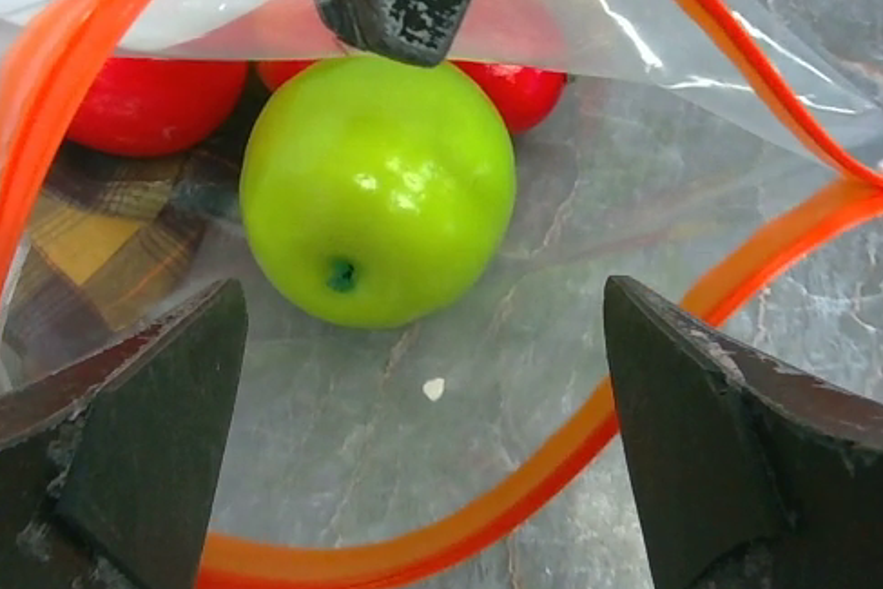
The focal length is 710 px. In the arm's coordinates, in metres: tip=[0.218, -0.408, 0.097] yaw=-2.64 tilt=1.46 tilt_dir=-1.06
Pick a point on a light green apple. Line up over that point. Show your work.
Light green apple: at (379, 162)
Where the gripper would land: (422, 293)
Gap right in the picture ≈ -0.010 m
Gap up in the picture ≈ 0.038 m
Picture right, in the arm's axes = (cos(yaw), sin(yaw)) = (cos(-2.64), sin(-2.64)) = (-0.877, -0.481)
Picture up, in the arm's axes = (-sin(yaw), cos(yaw)) = (0.481, -0.877)
Move = gap right * picture right + gap up * picture up = -0.010 * (-0.877, -0.481) + 0.038 * (0.481, -0.877) = (0.027, -0.029) m
Target = tip + move = (0.218, -0.408) + (0.027, -0.029) = (0.245, -0.437) m
Length of the move = sqrt(0.027^2 + (-0.029)^2) = 0.040 m
Lined up to begin with (within 0.02 m)? 0.040 >= 0.02, so no
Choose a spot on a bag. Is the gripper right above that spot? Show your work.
Bag: at (706, 153)
Where the gripper would land: (422, 293)
Gap right in the picture ≈ 0.097 m
Gap up in the picture ≈ 0.090 m
Picture right, in the arm's axes = (cos(yaw), sin(yaw)) = (cos(-2.64), sin(-2.64)) = (-0.877, -0.481)
Picture up, in the arm's axes = (-sin(yaw), cos(yaw)) = (0.481, -0.877)
Move = gap right * picture right + gap up * picture up = 0.097 * (-0.877, -0.481) + 0.090 * (0.481, -0.877) = (-0.042, -0.126) m
Target = tip + move = (0.218, -0.408) + (-0.042, -0.126) = (0.176, -0.534) m
Length of the move = sqrt((-0.042)^2 + (-0.126)^2) = 0.133 m
Lined up (within 0.02 m)? 0.133 >= 0.02, so no
